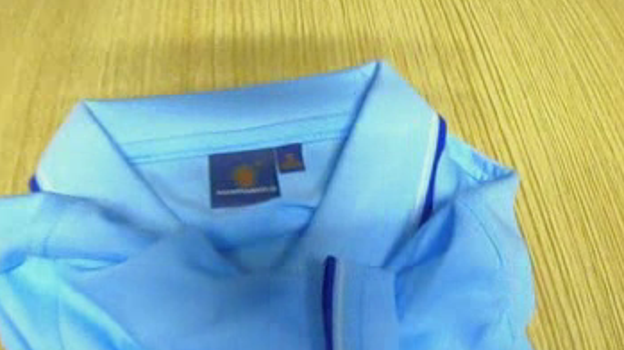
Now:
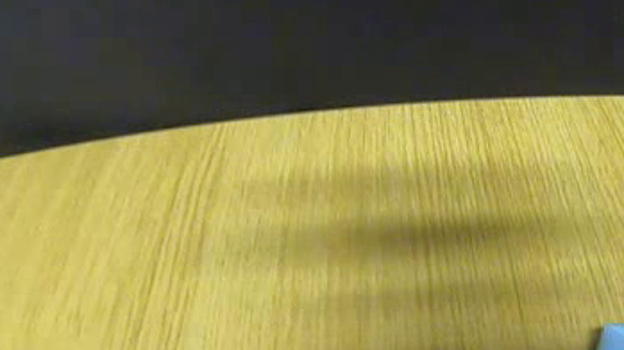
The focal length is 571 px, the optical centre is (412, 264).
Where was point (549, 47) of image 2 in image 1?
out of view
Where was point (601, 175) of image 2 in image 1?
out of view
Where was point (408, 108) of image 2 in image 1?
out of view
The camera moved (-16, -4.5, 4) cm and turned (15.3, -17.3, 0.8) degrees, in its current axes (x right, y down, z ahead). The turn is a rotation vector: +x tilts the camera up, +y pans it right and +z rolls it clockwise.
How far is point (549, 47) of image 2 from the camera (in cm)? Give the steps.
Match in image 1: out of view, so can't triangulate
Estimated depth ≈ 30.4 cm
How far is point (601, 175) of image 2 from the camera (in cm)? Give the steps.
Match in image 1: out of view, so can't triangulate
Estimated depth ≈ 31.3 cm
